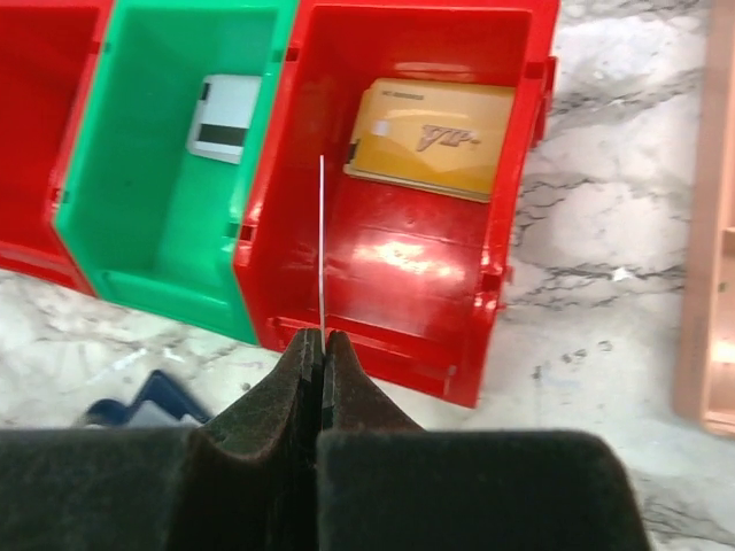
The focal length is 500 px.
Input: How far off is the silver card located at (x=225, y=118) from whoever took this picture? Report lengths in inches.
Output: 12.9
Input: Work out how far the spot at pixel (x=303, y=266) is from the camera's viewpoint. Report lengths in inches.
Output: 11.1
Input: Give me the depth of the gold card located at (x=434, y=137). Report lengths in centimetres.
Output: 27.6
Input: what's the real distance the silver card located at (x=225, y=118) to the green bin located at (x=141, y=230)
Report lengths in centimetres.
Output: 9.3
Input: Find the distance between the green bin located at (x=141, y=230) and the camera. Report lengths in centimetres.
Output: 32.3
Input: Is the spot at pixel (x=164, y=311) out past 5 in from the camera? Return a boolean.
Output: True
